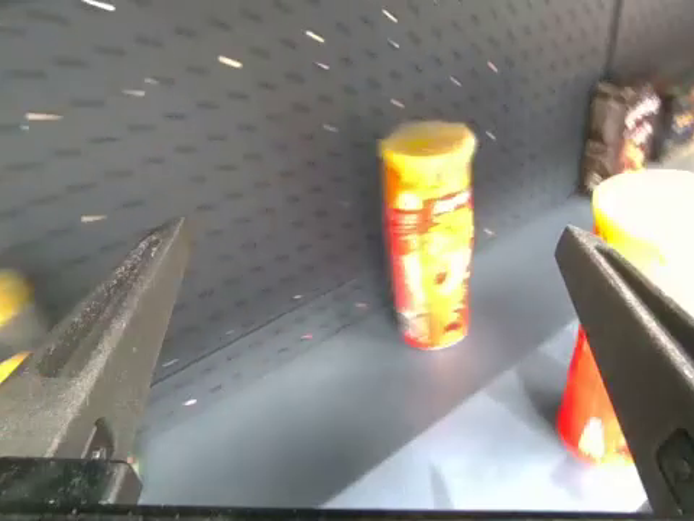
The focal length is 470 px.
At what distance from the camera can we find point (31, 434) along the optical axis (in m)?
0.066

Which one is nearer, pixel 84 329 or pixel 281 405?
pixel 84 329

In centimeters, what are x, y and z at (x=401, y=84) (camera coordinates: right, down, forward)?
(4.9, -15.9, 43.1)

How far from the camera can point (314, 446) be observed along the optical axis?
39.2cm

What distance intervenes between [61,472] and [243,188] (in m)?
0.335

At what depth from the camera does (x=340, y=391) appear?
1.443 ft

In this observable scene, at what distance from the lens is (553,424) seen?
39.2 centimetres

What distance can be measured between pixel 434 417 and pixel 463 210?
0.178 meters

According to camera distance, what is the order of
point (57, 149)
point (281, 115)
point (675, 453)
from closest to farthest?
point (675, 453)
point (57, 149)
point (281, 115)

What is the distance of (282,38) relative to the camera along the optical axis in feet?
1.157

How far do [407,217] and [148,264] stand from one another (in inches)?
11.79

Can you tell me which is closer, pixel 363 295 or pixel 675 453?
pixel 675 453

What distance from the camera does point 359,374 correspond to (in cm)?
45.7

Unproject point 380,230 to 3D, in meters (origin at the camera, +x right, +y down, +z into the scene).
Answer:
(0.035, -0.031, 0.489)

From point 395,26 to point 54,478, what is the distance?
418 millimetres

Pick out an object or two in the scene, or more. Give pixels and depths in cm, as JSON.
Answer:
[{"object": "back red can", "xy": [430, 238], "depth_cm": 39.8}]

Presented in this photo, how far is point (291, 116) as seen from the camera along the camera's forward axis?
382 millimetres

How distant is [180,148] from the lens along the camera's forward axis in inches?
13.42
